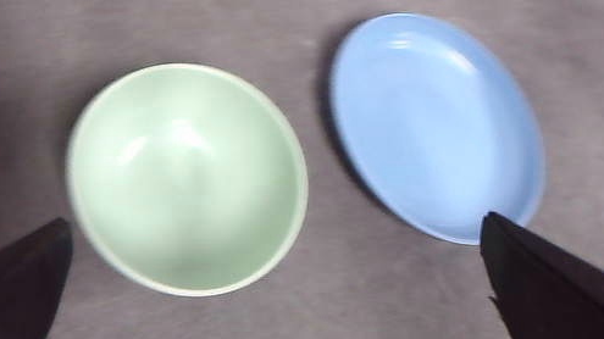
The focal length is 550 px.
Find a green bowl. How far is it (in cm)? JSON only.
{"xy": [187, 177], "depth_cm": 37.0}
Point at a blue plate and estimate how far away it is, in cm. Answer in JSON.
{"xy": [436, 122], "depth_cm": 47.8}
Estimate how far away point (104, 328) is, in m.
0.314
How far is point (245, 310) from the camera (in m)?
0.350
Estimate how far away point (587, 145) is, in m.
0.552
